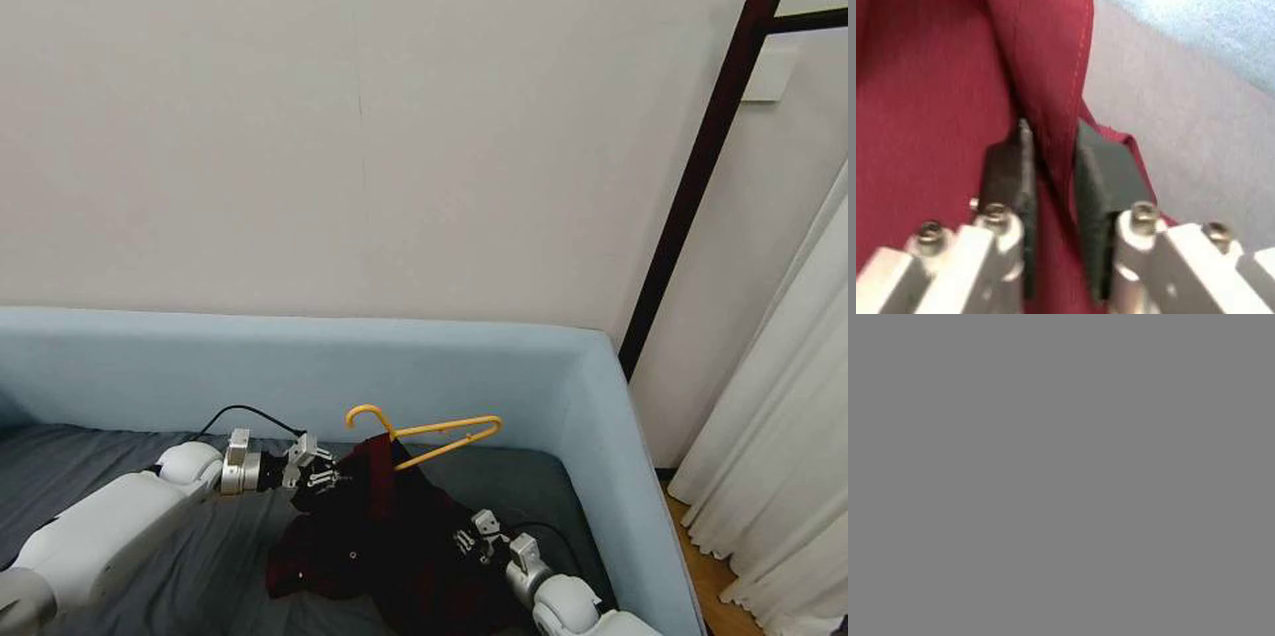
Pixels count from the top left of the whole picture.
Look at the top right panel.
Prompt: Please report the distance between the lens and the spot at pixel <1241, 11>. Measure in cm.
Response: Roughly 39.3 centimetres from the viewpoint.

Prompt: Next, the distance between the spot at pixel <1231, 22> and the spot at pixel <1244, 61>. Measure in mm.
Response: Best guess: 37 millimetres.

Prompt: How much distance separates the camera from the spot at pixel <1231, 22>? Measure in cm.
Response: Looks like 40.2 centimetres.

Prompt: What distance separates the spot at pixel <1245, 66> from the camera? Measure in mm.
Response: I'd estimate 411 millimetres.

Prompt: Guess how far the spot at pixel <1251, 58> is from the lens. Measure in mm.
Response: Somewhere near 406 millimetres.

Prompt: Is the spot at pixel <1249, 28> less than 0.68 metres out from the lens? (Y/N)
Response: Y

